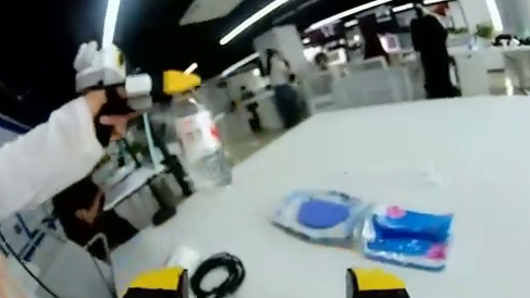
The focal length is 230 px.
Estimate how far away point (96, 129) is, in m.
0.26
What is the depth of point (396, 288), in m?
0.07
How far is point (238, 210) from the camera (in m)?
0.59
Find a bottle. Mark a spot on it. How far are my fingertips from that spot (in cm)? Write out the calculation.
Where the fingertips would meet: at (280, 261), depth ~ 12.8 cm
Bottle: at (204, 159), depth ~ 29.2 cm
Ahead = object depth - fingertip depth = 29.2 - 12.8 = 16.4 cm
Right of the fingertips ~ -8.6 cm
Down from the fingertips ~ -6.6 cm
Straight-line distance = sqrt(ahead**2 + right**2 + down**2) = sqrt(16.4**2 + (-8.6)**2 + (-6.6)**2) = 19.7 cm
